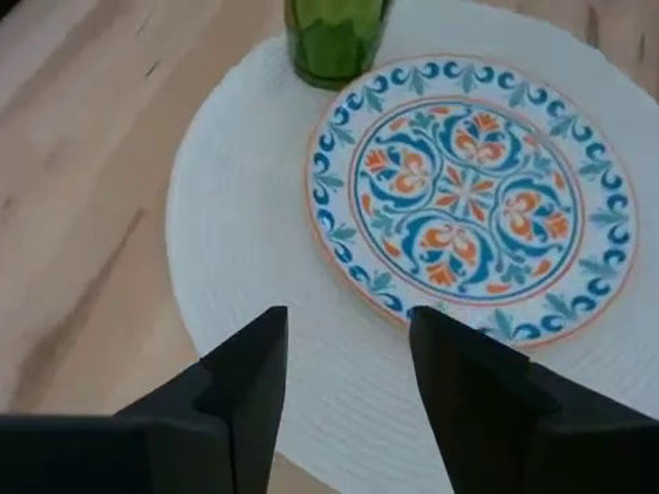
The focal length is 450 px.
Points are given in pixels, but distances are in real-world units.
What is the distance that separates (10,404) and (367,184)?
0.773ft

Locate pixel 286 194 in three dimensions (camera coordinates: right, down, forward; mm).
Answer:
(-28, -34, 285)

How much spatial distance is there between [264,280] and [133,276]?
3.03 inches

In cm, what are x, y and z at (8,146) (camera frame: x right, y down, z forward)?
(-21.3, -6.7, 28.4)

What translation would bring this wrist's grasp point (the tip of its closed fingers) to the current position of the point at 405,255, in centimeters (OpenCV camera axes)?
(4.0, -1.5, 15.9)

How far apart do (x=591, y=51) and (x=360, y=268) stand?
0.273 metres

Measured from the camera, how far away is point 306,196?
0.265 meters

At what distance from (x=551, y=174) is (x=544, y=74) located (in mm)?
95

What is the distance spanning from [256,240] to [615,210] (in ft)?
0.739

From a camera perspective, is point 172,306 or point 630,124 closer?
point 172,306

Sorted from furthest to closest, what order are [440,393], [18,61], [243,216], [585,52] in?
[585,52], [18,61], [243,216], [440,393]

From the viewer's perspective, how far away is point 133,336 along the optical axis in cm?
24.3

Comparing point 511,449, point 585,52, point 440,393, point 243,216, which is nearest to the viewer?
point 511,449

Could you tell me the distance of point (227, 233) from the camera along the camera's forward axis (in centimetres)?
27.0

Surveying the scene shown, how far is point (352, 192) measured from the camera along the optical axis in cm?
27.9

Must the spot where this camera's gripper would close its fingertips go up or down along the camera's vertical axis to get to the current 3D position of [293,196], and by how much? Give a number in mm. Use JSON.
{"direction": "up", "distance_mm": 52}

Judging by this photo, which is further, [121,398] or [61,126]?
[61,126]

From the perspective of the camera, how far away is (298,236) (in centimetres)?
27.4

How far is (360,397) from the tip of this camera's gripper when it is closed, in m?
0.143

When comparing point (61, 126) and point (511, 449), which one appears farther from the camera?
point (61, 126)

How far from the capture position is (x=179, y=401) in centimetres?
6.0

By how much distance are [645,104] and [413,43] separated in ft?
0.588

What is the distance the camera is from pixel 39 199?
0.271 m

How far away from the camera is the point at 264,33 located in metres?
0.341

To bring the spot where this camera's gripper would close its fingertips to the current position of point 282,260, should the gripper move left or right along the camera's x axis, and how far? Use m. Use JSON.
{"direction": "left", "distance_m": 0.034}

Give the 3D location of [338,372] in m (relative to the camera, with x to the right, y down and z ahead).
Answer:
(0.004, 0.069, 0.243)

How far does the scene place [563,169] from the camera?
301mm
